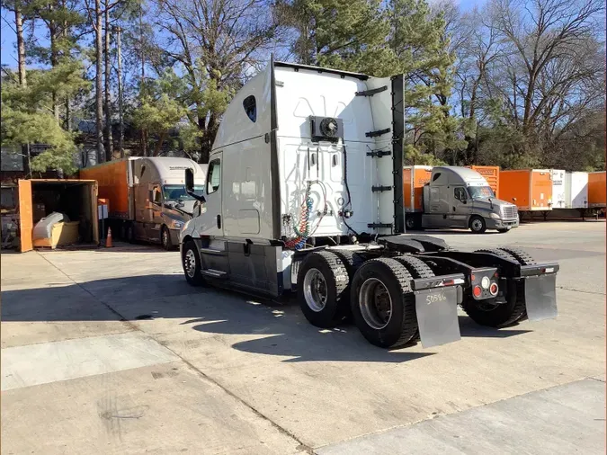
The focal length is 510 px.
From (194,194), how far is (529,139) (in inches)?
282

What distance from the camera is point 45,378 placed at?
16.8 feet

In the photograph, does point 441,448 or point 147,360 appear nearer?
point 441,448

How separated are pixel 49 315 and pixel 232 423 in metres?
5.24

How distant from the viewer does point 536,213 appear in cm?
2597

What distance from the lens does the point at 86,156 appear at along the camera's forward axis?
105 feet

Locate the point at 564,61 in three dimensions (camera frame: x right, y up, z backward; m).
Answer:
(1.20, 0.76, -2.34)

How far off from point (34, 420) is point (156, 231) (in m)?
15.1

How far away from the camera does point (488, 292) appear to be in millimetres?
5961

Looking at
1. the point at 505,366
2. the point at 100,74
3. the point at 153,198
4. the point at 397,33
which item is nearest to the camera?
the point at 505,366

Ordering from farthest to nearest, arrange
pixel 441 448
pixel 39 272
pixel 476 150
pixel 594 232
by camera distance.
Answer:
pixel 476 150
pixel 39 272
pixel 441 448
pixel 594 232

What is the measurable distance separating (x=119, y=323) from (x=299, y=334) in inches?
108

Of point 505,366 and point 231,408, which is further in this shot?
point 505,366

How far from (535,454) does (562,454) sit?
7.0 inches

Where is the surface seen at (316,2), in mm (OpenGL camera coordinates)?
(691, 12359, -28016)

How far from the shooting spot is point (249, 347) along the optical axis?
19.9 feet

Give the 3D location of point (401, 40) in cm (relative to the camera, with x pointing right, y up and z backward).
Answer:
(619, 1184, -3225)

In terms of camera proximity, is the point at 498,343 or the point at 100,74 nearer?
the point at 498,343

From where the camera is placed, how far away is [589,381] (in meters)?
4.80

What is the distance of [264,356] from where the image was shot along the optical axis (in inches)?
225

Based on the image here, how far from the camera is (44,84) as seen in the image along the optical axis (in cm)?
1814

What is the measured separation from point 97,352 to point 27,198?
568 inches

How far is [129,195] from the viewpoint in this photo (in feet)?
68.0
